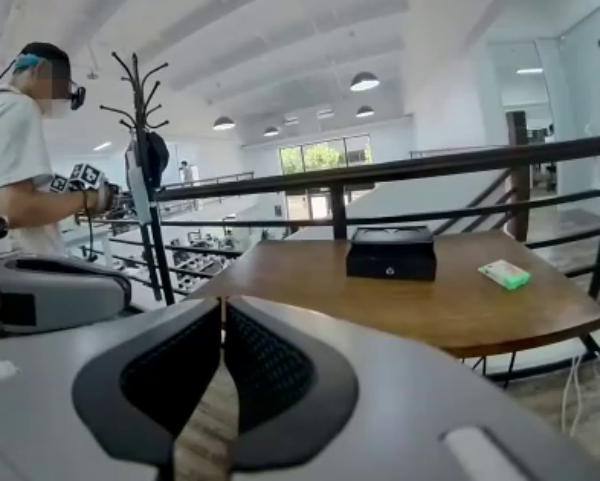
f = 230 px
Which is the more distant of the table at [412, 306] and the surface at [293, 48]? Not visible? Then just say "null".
the surface at [293, 48]
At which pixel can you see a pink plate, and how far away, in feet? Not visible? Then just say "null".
null
